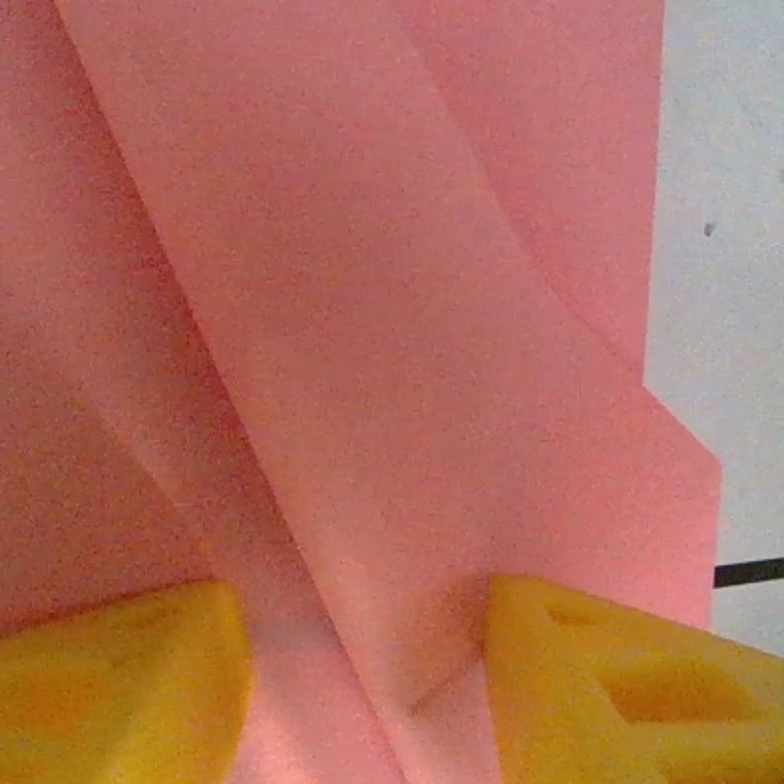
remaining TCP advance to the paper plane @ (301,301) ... 0.008 metres
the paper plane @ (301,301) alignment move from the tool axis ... left 0.005 metres / up 0.037 metres
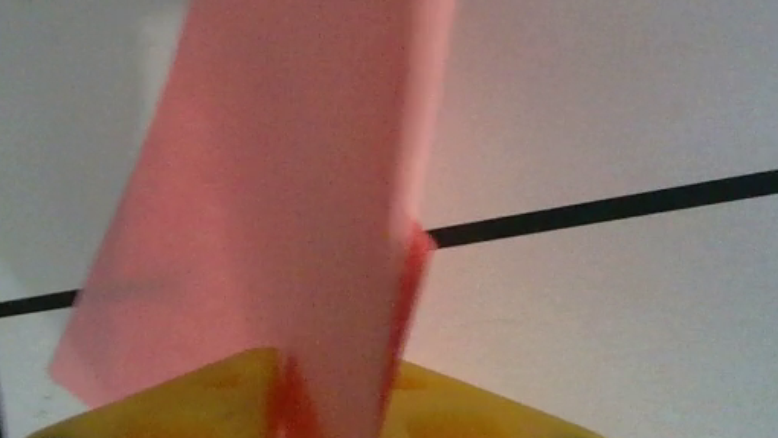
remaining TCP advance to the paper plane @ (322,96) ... 0.045 metres
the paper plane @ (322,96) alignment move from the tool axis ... right 0.002 metres / up 0.030 metres
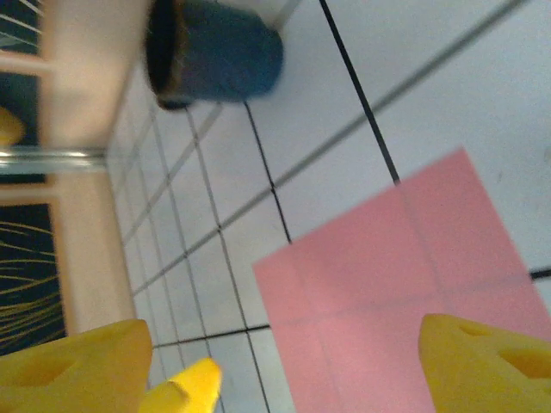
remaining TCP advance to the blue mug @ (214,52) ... 0.151 metres
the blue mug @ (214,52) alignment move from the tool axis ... left 0.038 metres / up 0.067 metres
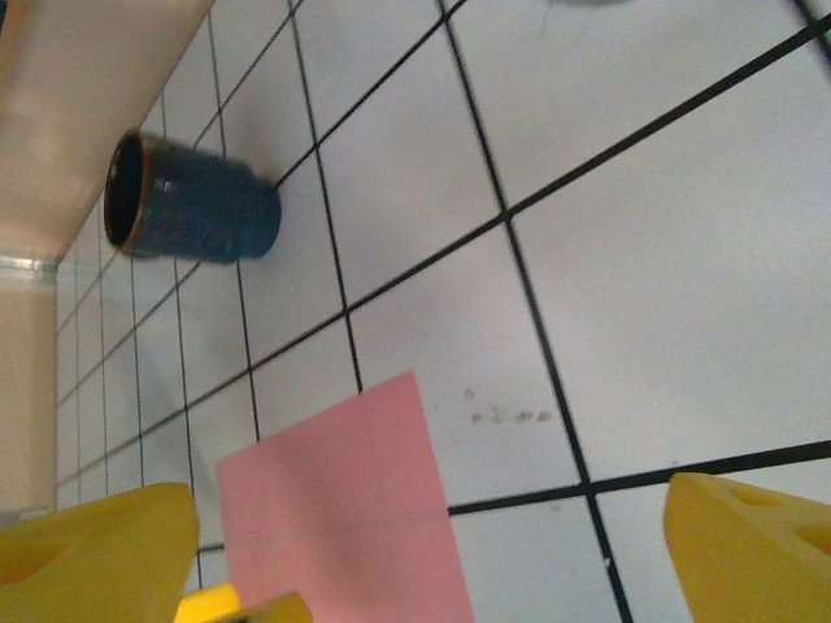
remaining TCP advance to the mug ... 0.195 metres
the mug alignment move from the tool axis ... left 0.115 metres / up 0.010 metres
